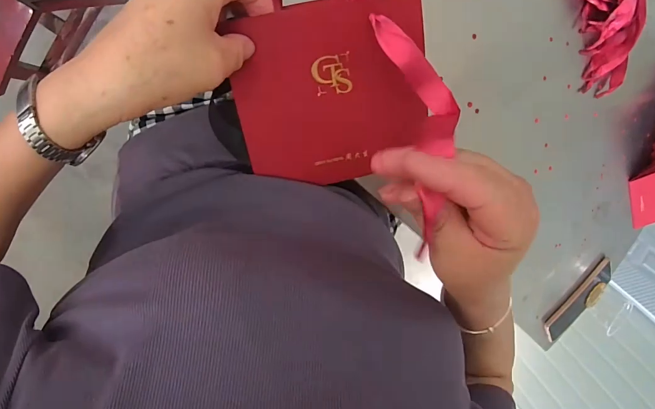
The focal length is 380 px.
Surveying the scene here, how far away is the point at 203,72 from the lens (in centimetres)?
17.6

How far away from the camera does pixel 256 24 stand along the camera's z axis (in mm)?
226

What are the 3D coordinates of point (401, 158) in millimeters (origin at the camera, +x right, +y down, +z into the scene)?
(33, -20, 169)

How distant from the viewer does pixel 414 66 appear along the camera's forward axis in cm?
23.0

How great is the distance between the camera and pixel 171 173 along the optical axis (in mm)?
307

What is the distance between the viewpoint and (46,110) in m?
0.14

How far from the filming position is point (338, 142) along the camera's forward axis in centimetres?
28.5

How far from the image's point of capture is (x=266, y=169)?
0.939 ft

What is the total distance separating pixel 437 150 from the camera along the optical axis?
0.18 metres

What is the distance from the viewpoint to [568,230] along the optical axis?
456 mm

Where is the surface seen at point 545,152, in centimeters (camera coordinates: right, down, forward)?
(24.6, -5.0, 37.6)
